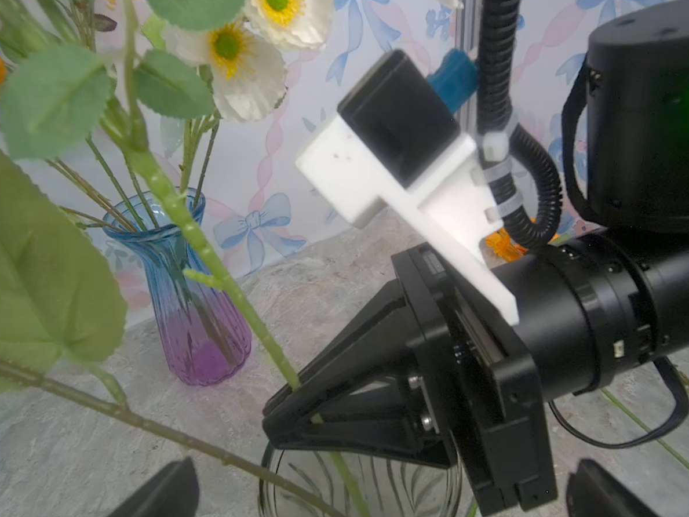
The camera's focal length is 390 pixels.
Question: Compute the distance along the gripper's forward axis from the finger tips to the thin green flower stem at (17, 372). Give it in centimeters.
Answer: 4.5

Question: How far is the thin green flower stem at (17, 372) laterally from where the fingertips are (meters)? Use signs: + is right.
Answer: -0.126

